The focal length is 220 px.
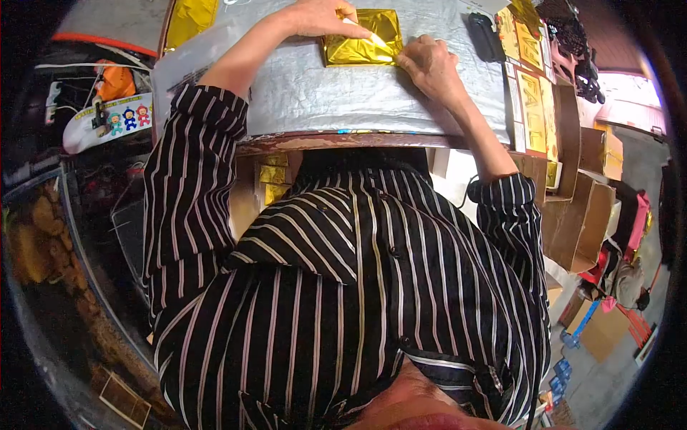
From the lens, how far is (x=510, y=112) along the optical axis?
28.9 centimetres

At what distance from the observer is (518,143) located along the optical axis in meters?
0.30

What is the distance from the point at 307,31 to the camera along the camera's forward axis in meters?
0.21

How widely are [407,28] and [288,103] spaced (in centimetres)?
25.1

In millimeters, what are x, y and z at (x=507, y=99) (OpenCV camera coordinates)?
(324, -220, 288)

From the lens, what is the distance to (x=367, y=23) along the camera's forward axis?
0.866ft

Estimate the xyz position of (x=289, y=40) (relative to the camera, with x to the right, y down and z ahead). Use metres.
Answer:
(-0.084, -0.292, 0.280)

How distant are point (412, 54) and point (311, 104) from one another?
18.1 centimetres

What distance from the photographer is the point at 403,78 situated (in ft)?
0.96

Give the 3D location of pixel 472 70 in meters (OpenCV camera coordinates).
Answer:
(0.244, -0.261, 0.282)

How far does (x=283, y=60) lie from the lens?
293 millimetres

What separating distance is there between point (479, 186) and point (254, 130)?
1.214ft

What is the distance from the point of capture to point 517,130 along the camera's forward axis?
0.955 feet

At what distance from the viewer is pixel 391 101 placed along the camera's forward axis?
317mm

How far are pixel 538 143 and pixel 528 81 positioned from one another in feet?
0.45

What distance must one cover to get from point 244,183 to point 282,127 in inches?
29.90

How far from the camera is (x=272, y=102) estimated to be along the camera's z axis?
31.7cm

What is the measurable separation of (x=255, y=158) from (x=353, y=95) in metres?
0.79
